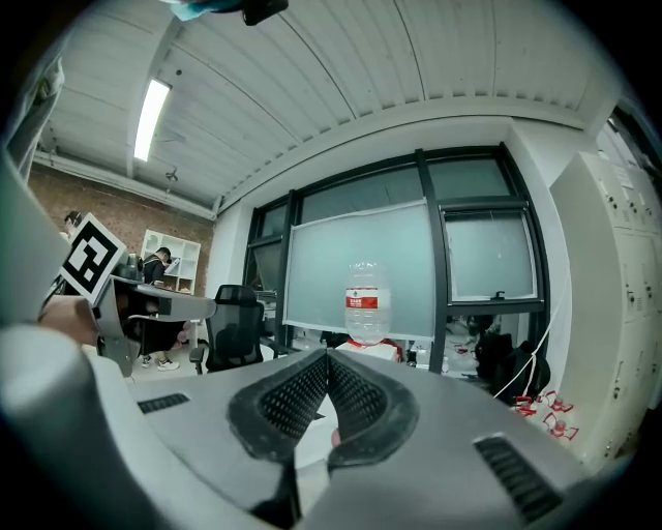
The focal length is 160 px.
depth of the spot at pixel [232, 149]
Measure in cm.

About 145.5 centimeters.

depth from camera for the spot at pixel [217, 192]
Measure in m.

About 2.248 meters.

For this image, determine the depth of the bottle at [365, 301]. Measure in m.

About 0.709 meters.

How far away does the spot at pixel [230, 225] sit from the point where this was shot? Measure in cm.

About 227.9 centimeters.

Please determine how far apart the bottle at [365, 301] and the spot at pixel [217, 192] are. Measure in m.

About 3.057 meters.

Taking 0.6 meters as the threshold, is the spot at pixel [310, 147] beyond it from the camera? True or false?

True.

